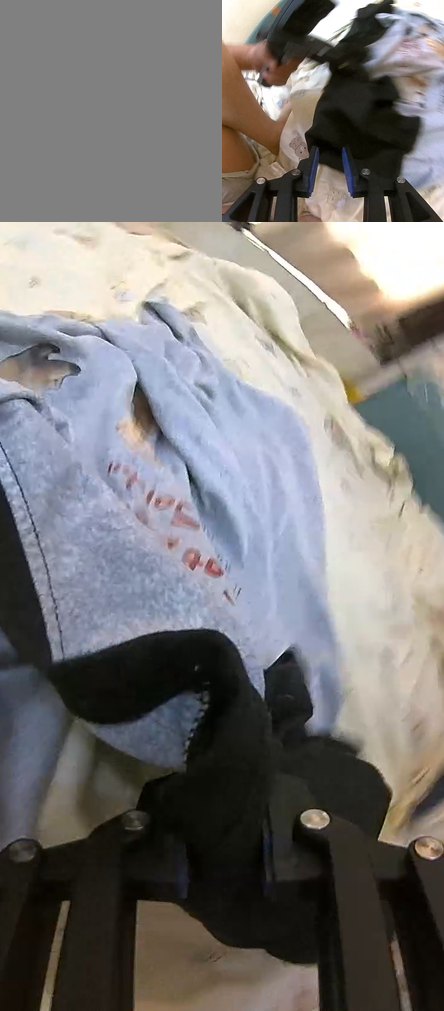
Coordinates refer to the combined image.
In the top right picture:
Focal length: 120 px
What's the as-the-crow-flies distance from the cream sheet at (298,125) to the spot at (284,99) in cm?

about 13.5 cm

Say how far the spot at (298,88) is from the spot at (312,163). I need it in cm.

about 26.7 cm

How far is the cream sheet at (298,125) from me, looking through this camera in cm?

about 26.5 cm

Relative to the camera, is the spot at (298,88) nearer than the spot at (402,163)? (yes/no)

no

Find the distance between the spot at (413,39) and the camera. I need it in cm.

about 18.3 cm

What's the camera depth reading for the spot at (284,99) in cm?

about 35.2 cm

